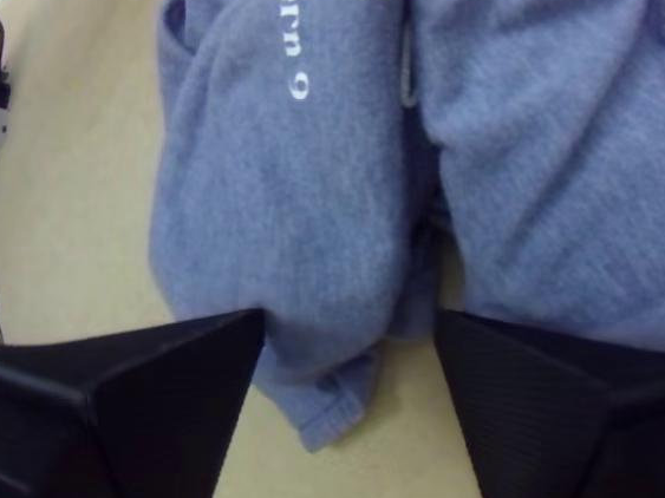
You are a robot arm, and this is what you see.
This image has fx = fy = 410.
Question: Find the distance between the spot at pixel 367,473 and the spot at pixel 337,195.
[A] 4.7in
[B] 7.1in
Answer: A

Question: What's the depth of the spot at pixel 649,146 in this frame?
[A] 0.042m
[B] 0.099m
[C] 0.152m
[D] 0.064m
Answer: D

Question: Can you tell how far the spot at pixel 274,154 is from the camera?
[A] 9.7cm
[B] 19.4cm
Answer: A

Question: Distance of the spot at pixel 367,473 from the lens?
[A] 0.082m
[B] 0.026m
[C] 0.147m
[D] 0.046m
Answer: C

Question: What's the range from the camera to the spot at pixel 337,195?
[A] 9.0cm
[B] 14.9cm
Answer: A

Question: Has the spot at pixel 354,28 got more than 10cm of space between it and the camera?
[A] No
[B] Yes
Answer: A

